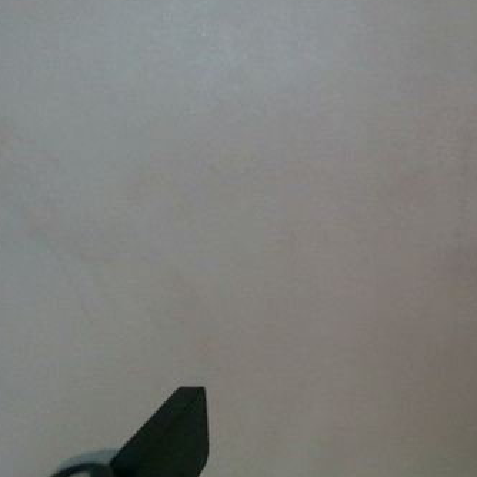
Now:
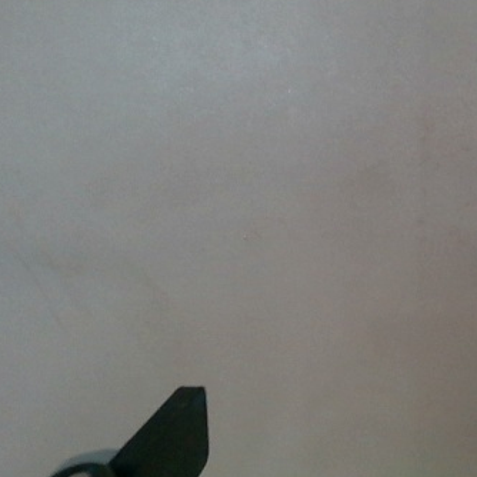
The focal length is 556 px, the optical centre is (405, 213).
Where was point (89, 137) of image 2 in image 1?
[129, 129]
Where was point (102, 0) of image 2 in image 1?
out of view
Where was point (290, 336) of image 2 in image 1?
[318, 339]
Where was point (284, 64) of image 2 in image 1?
[332, 68]
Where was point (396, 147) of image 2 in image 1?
[437, 157]
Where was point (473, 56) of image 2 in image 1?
out of view
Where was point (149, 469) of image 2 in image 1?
on the gripper
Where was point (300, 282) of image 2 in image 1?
[332, 285]
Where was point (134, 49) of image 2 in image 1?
[182, 44]
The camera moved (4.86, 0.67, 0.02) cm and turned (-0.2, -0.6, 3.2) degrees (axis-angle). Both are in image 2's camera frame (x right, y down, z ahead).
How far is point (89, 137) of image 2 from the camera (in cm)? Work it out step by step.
Same point in image 1: (129, 129)
Lens distortion: small
With the camera's turn undone = (129, 129) rotated by (0.2, 0.6, -3.2) degrees = (132, 143)
Parallax in x = 132 - 89 = 43 px
Pixels from centre = 132 - 405 = -273 px
Depth = (focal length * move right - pixels from centre * move ahead) / parallax = (556 * 4.86 - (-273) * 0.02) / 43 = (2702.16 - (-5.46)) / 43 = 2707.62 / 43 = 63.0 cm
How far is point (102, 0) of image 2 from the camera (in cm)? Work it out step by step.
Same point in image 1: out of view, so can't triangulate
Depth by eye ≈ 58.5 cm
